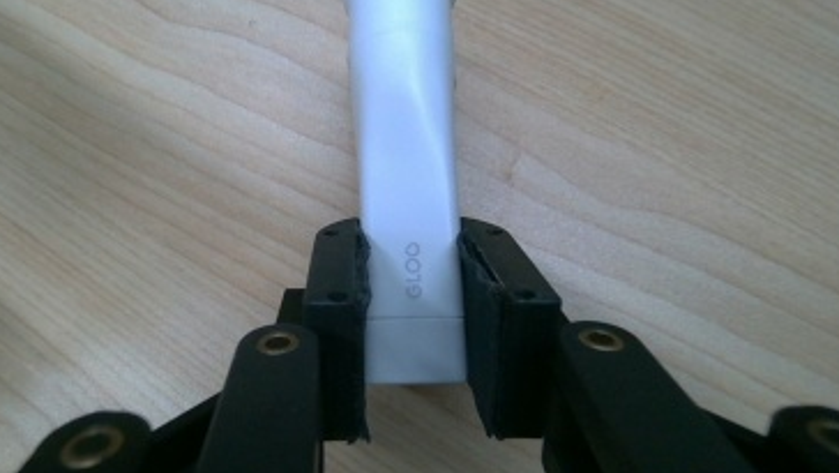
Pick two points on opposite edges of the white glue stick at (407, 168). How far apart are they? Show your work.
True size ≈ 1.8 cm
Endpoints: (360, 170), (454, 167)
Size in pixels = √((454 − 360)² + (170 − 167)²) = 94 px
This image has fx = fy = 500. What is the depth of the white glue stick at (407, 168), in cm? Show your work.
Depth = focal length × true size / size in pixels = 500 × 1.8 / 94 = 9.6 cm
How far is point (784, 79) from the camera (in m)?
0.14
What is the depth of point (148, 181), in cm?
13.0
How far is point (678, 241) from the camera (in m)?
0.13
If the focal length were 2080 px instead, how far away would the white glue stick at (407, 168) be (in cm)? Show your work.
Depth = focal length × true size / size in pixels = 2080 × 1.8 / 94 = 39.8 cm
